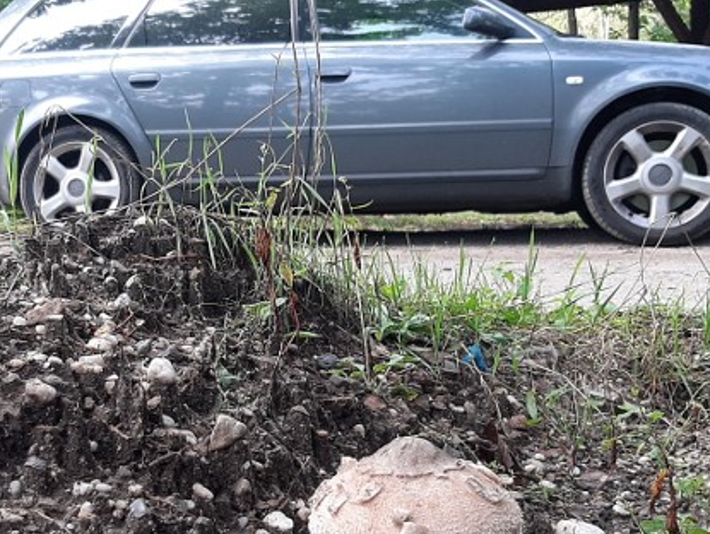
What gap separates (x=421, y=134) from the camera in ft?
22.7

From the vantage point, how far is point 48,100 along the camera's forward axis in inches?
265

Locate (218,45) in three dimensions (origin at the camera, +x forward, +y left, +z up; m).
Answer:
(7.02, 0.91, 1.45)

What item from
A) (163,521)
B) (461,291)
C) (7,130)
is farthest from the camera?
(7,130)

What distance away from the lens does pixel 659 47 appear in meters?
7.09

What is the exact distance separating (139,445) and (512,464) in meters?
0.96

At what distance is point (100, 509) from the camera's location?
2.09m

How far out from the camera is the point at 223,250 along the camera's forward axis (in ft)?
10.1

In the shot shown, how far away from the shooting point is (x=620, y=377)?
10.8 feet

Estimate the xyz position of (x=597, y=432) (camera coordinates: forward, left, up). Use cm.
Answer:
(299, -66, -46)

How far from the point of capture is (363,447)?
101 inches

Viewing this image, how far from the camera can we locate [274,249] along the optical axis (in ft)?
9.40

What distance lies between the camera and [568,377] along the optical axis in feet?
10.6

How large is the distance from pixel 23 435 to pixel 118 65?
4959mm

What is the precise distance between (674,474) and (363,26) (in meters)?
4.84

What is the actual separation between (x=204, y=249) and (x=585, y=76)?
445 cm

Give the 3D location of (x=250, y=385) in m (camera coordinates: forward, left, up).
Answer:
(2.57, 0.26, -0.29)

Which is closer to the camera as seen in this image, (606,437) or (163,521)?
(163,521)

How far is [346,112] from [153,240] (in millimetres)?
3941

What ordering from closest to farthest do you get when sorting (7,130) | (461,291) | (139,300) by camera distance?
(139,300) → (461,291) → (7,130)

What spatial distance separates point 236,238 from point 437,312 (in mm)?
652

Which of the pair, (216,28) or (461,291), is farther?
(216,28)

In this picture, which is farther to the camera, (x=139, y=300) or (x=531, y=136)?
(x=531, y=136)
